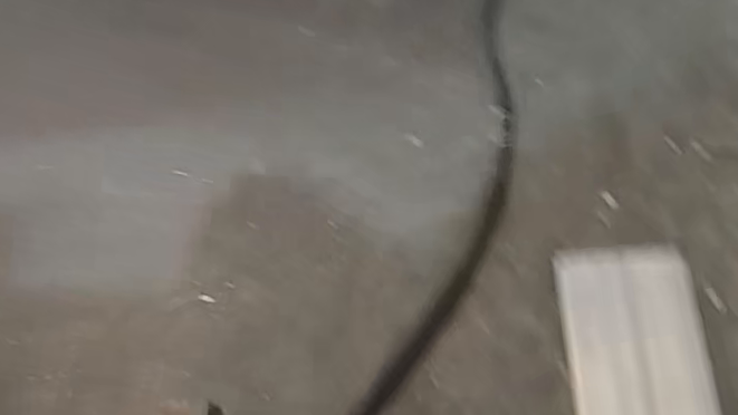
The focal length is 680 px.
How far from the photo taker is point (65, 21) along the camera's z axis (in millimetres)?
1626

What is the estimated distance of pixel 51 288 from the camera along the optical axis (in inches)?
52.87

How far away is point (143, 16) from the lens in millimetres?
1617

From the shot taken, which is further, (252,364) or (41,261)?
(41,261)

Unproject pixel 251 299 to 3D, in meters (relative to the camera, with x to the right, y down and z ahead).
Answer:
(-0.221, 0.173, 1.307)

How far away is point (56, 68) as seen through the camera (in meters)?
1.600

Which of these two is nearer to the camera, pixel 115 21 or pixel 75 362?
pixel 75 362

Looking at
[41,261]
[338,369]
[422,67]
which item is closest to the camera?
[338,369]

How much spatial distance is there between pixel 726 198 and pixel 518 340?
522mm

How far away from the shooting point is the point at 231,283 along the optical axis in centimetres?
132.1

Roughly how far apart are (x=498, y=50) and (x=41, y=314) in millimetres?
1072

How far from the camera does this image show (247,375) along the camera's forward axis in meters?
1.233

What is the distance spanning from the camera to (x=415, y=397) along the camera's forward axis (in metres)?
1.200

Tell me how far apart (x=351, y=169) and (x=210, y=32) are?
0.534 m

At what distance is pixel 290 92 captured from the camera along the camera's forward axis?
167.4cm

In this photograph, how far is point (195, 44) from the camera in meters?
1.652

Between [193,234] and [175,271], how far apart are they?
0.264 ft

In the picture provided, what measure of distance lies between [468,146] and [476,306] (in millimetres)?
331

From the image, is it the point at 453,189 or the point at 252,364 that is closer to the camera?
the point at 252,364

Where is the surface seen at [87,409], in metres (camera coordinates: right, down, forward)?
(-0.493, 0.354, 1.225)

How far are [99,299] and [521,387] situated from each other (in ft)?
2.604

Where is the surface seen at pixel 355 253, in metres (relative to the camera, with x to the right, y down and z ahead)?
(-0.025, 0.089, 1.349)

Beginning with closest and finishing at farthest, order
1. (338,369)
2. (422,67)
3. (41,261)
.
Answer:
(338,369) → (41,261) → (422,67)
